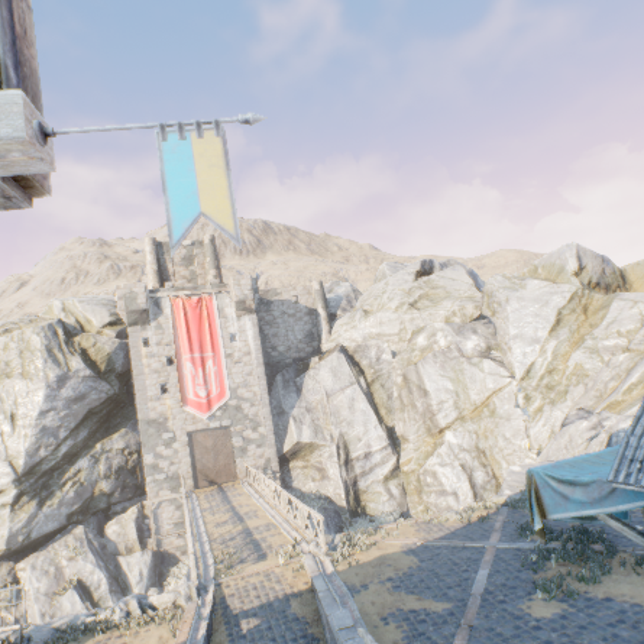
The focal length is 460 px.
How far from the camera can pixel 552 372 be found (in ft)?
90.6

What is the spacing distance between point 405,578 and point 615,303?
2292 centimetres

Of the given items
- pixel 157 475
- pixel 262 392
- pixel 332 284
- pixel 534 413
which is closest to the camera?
pixel 534 413

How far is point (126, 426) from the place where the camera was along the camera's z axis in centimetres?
3235

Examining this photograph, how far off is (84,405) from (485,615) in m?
28.6

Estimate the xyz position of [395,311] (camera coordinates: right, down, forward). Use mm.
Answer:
(5901, -728, 37059)

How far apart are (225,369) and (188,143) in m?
32.4

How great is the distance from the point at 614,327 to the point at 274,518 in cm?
2192

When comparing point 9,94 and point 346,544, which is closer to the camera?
point 9,94

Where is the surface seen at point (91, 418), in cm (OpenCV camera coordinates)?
(-1577, 671, 3151)

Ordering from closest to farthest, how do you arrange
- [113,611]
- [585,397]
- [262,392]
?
[113,611]
[585,397]
[262,392]

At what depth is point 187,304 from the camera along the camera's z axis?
33320mm

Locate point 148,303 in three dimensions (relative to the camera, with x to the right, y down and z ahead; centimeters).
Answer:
(-1220, -125, 3264)

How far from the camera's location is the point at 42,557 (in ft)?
90.2

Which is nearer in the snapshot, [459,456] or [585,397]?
[585,397]

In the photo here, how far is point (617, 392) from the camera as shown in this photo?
22.0 meters

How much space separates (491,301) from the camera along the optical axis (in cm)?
3370

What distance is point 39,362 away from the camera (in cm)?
3063

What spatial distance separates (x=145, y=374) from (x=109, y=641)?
71.1 feet

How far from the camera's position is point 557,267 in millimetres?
31573

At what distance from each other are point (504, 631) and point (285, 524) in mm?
11457

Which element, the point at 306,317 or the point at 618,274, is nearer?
the point at 618,274

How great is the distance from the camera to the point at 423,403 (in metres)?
31.9
